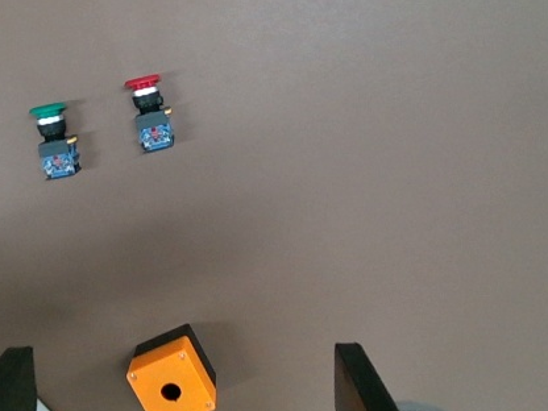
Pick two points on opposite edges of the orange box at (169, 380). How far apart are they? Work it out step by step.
True size ≈ 8.6 cm
Edge pixels: (137, 397), (208, 361)
Size in pixels = √((208 - 137)² + (397 - 361)²) = 80 px
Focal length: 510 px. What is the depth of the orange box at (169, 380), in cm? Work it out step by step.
Distance = focal length × true size / size in pixels = 510 × 8.6 / 80 = 54.8 cm
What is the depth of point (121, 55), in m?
0.551
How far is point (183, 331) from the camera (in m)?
0.595
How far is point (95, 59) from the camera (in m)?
0.552
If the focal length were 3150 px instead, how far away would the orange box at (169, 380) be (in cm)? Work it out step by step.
Distance = focal length × true size / size in pixels = 3150 × 8.6 / 80 = 338.6 cm
